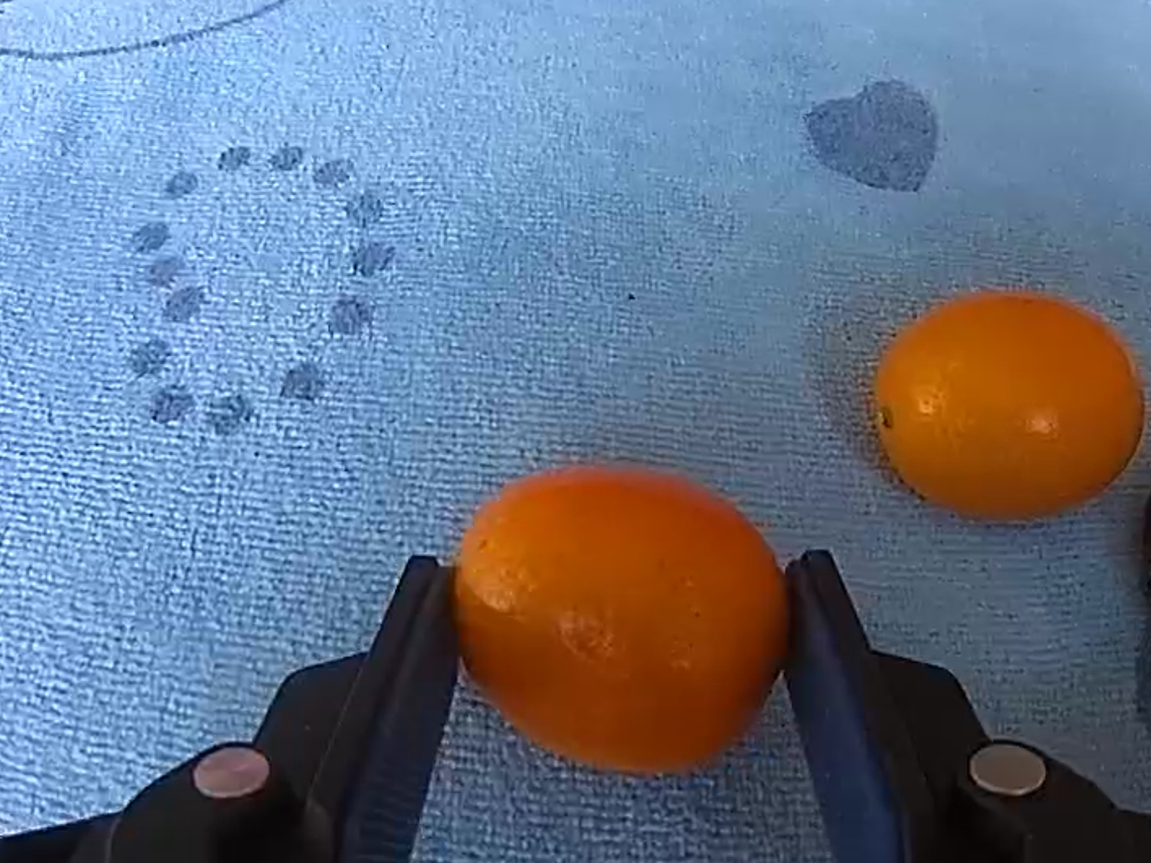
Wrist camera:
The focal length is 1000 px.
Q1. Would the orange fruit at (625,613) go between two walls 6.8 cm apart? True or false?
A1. true

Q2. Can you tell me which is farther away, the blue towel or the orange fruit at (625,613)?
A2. the blue towel

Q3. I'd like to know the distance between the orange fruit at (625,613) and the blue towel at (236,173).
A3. 12.7 cm

